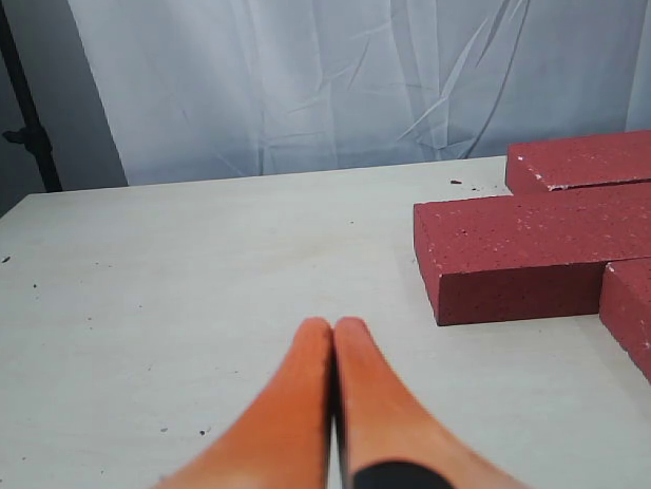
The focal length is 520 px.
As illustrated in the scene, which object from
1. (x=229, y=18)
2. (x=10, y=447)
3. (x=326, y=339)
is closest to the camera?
(x=326, y=339)

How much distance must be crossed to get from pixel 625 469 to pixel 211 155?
60.1 cm

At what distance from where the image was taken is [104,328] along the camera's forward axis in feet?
1.463

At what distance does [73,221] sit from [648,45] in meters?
0.755

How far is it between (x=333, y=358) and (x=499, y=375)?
0.298m

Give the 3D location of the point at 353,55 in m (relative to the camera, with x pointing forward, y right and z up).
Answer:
(0.657, 0.037, 0.242)

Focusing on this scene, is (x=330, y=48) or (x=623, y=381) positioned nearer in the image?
(x=623, y=381)

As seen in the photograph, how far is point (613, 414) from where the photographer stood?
12.88 inches

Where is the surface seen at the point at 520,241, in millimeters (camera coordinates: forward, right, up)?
(414, 155, 3)

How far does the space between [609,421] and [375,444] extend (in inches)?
12.30

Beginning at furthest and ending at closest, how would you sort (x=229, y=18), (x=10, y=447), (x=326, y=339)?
(x=229, y=18) → (x=10, y=447) → (x=326, y=339)

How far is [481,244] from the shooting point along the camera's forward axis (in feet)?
1.367

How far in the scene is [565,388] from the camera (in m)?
0.348

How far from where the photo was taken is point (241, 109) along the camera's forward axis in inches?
27.37

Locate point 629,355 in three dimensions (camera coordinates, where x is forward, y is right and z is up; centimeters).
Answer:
(36.6, 21.0, -7.6)

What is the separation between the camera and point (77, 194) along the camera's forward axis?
0.701 metres

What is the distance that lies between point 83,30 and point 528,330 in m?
0.618

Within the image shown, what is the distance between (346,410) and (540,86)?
70.8 centimetres

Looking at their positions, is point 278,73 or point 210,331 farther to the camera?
point 278,73

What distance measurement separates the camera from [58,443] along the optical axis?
34.7 centimetres

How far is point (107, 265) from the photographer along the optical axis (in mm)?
535

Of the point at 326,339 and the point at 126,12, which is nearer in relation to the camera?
the point at 326,339

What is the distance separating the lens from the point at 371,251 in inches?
20.20
